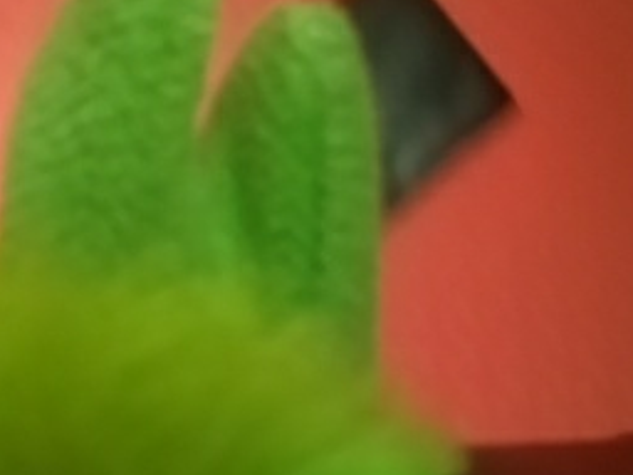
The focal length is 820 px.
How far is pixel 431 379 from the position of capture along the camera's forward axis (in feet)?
0.688

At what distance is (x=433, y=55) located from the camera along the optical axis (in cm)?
19.3

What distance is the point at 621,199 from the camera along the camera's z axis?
0.226 metres

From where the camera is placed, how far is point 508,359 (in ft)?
0.708

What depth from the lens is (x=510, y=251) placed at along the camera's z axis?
21.7cm

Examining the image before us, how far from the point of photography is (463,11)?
215mm

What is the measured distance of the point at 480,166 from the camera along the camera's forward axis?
215mm
